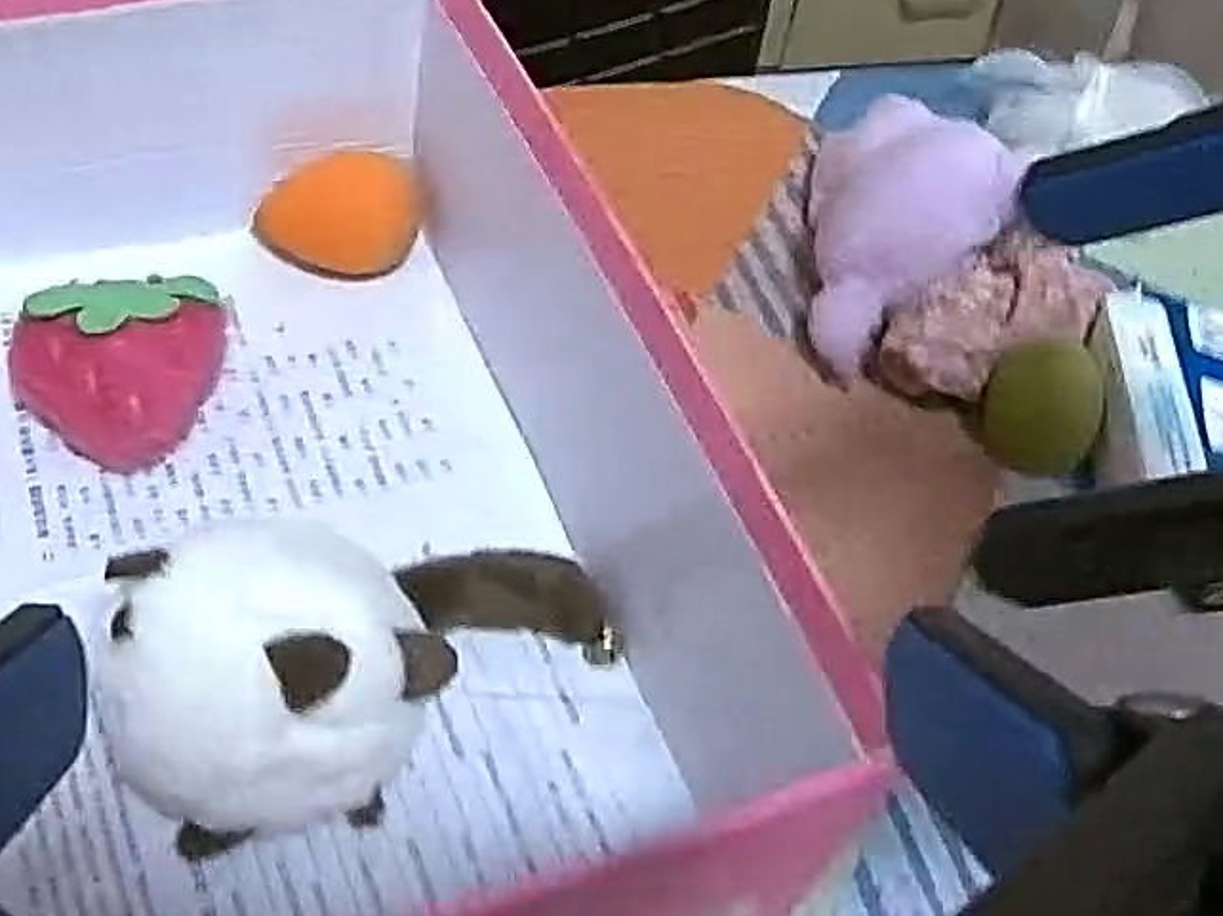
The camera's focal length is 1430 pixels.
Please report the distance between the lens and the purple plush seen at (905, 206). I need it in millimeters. 444 mm
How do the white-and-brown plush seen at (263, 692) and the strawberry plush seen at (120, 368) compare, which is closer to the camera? The white-and-brown plush
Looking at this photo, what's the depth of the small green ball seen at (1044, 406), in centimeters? 41.9 cm
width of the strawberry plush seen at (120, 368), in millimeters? 61 mm
